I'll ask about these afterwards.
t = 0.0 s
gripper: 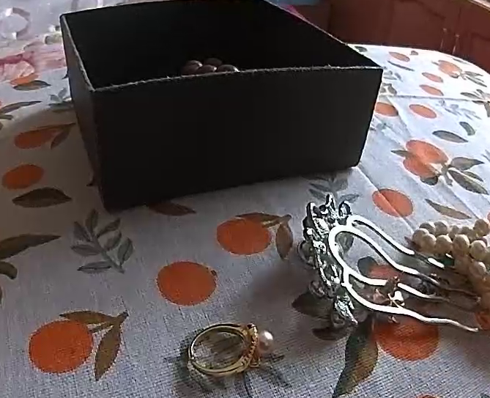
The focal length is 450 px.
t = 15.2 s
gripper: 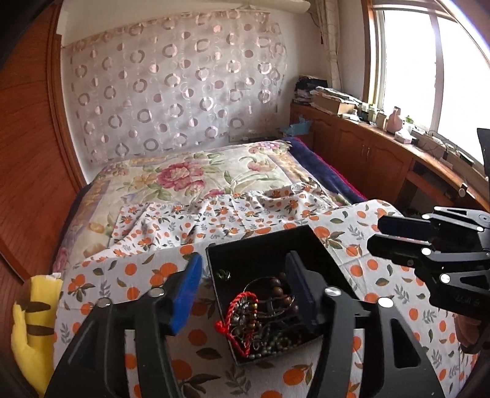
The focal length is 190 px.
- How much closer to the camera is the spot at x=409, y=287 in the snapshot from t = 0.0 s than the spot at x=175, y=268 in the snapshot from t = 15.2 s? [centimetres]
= 7.6
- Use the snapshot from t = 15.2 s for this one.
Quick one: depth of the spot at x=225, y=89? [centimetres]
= 162.1
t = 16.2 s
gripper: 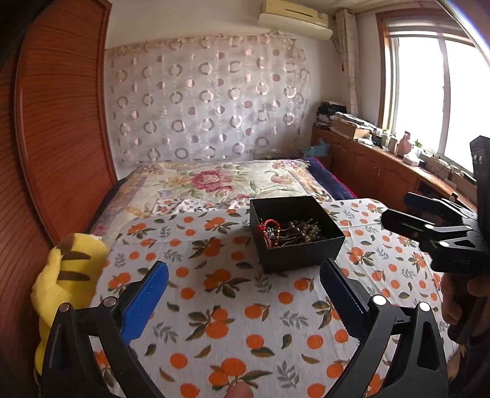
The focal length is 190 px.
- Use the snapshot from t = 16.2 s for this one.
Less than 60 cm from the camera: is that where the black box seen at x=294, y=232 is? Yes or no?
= Yes.
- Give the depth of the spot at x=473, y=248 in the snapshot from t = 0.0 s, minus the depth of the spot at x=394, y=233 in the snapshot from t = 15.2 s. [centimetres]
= 4.1
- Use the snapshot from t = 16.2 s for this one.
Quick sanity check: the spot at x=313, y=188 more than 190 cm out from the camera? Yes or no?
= No.
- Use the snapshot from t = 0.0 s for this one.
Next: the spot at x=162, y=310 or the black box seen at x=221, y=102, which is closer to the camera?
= spot at x=162, y=310
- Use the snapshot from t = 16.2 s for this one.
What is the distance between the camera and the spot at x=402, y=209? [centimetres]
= 105.2
